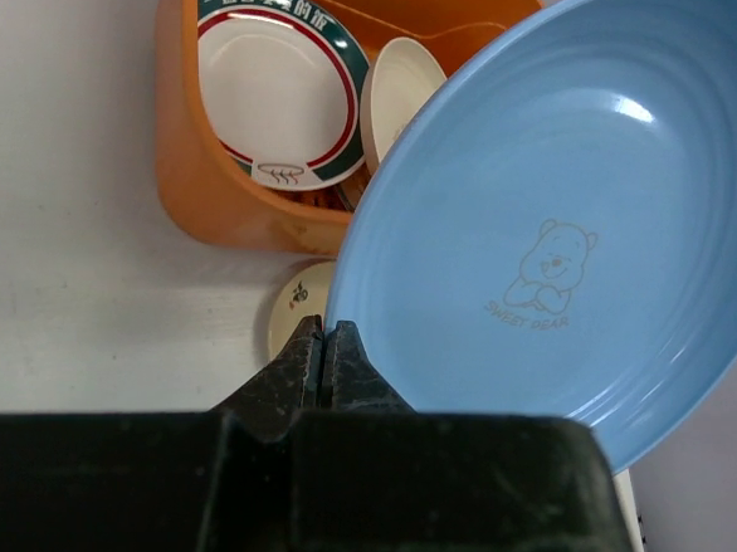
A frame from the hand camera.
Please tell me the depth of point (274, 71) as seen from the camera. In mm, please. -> Approximately 450 mm.
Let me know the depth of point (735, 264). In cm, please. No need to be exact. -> Approximately 21 cm.
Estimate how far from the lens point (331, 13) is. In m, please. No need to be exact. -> Approximately 0.48 m.
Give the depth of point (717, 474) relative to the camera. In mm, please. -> Approximately 690 mm.
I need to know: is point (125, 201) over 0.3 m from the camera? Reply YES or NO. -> YES.
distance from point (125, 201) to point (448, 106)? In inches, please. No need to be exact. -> Approximately 13 in.
